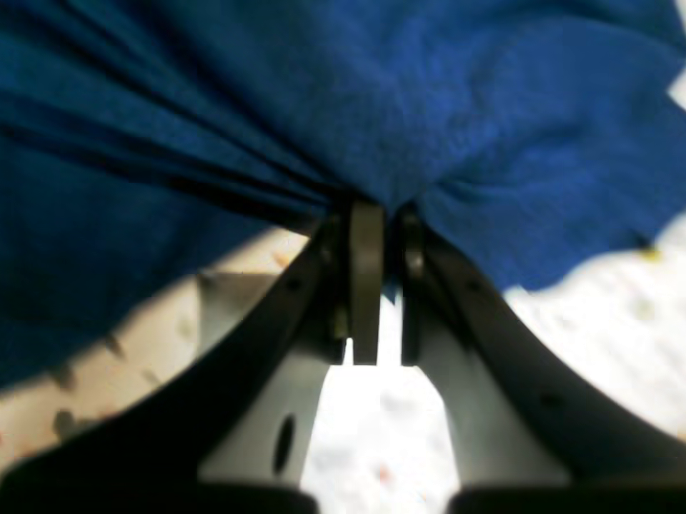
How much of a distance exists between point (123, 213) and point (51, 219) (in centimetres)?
2.2

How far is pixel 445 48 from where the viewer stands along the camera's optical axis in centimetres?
13.9

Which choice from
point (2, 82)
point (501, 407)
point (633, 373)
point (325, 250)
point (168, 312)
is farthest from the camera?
point (633, 373)

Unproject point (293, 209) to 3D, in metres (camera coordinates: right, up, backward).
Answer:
(-0.017, 0.017, -0.144)

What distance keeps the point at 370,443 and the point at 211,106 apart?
0.152 metres

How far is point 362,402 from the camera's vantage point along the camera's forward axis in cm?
17.3

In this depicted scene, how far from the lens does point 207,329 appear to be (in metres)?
0.159

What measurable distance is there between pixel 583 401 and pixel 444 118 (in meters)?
0.110

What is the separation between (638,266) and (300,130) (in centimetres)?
17.2

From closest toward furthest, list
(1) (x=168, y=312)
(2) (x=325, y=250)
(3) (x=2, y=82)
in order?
(2) (x=325, y=250)
(3) (x=2, y=82)
(1) (x=168, y=312)

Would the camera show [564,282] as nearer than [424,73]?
No

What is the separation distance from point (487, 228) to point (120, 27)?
5.57 inches

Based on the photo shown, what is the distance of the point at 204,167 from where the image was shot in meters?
0.138

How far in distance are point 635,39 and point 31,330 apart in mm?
252

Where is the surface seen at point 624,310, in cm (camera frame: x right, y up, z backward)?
(14.0, -2.7, -18.1)

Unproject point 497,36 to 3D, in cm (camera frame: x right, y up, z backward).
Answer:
(5.8, 8.2, -14.1)

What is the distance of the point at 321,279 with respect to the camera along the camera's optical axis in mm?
87

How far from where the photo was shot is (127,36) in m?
0.127

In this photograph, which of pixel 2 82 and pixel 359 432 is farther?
pixel 359 432

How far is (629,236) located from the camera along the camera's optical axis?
16.7 centimetres

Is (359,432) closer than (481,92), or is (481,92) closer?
(481,92)

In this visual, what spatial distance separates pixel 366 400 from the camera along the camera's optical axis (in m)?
0.173

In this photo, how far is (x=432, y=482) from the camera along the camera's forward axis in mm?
184
